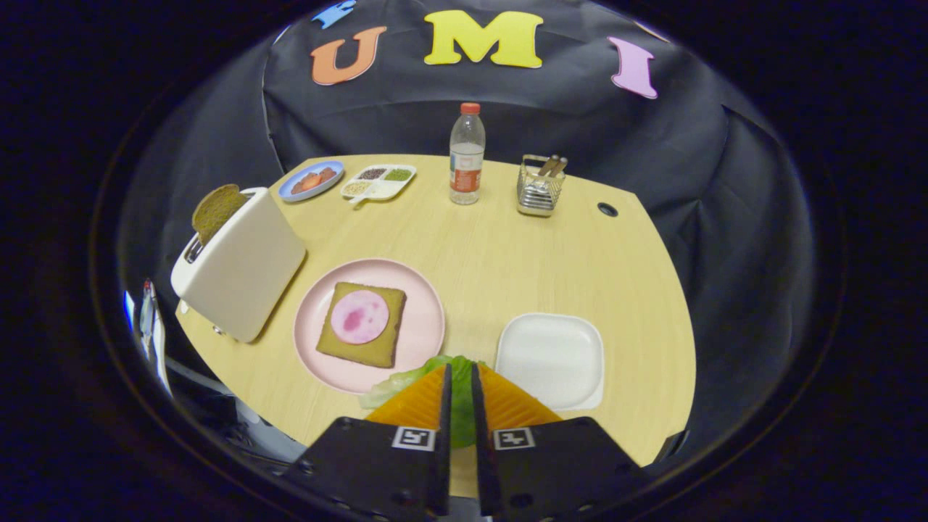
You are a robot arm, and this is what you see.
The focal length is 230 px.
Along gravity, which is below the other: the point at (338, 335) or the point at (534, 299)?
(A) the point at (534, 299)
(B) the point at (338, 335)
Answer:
(A)
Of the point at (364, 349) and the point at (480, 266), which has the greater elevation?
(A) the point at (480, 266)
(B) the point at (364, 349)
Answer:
(B)
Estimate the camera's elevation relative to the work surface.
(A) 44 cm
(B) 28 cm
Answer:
(B)
